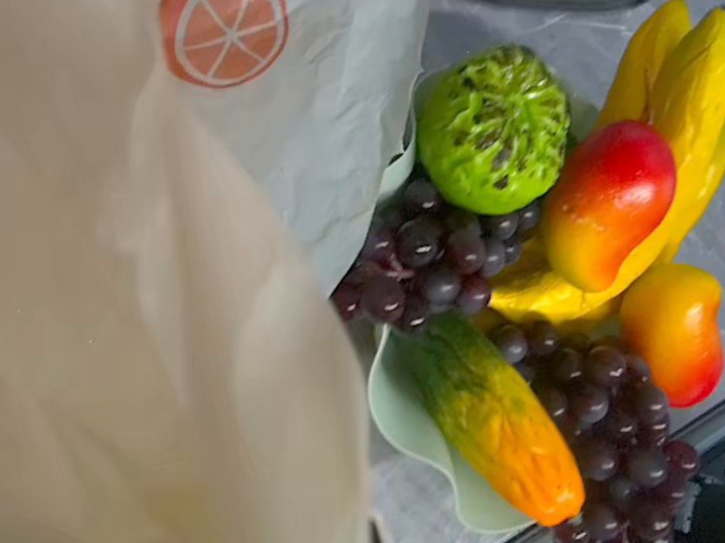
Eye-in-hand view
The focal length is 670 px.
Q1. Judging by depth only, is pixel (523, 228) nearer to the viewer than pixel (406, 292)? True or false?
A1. false

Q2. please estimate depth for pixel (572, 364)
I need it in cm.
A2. 35.2 centimetres, roughly.

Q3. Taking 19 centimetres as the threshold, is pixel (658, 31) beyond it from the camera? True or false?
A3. true

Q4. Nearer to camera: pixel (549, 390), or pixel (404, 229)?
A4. Pixel (404, 229).

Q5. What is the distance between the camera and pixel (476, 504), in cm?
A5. Roughly 32.8 centimetres.

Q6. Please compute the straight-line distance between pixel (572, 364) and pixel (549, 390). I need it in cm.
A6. My estimate is 1.8 centimetres.

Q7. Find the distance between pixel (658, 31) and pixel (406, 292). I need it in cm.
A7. Somewhere around 19.4 centimetres.

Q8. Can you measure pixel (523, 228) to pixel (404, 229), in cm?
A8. About 8.4 centimetres apart.

